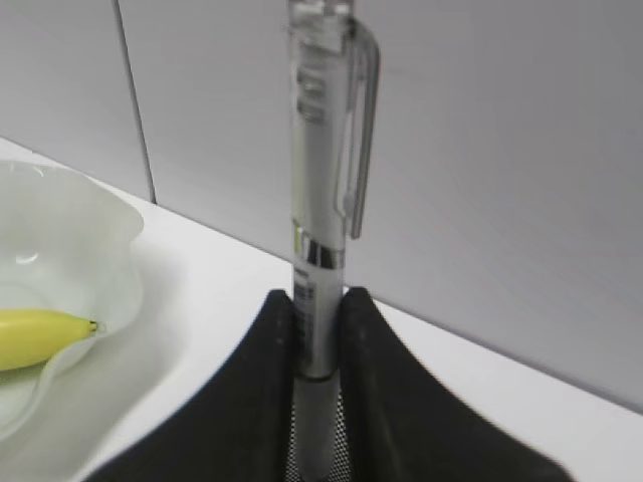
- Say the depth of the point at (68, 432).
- 9.5 inches
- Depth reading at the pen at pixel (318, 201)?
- 3.9 inches
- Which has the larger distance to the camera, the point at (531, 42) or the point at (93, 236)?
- the point at (93, 236)
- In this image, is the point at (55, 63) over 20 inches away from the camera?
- nope
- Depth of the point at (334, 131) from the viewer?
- 3.7 inches
